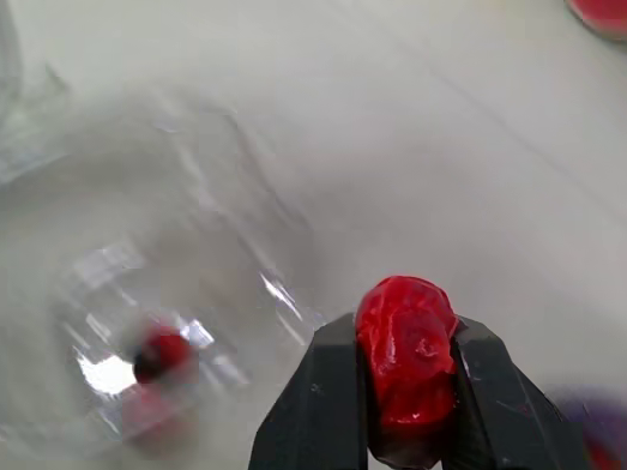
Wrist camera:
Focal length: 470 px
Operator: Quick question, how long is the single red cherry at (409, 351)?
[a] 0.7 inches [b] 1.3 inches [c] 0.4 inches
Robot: [b] 1.3 inches
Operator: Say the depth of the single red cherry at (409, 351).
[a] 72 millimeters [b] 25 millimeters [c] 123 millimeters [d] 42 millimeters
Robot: [a] 72 millimeters
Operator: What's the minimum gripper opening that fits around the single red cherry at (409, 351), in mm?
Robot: 13 millimeters.
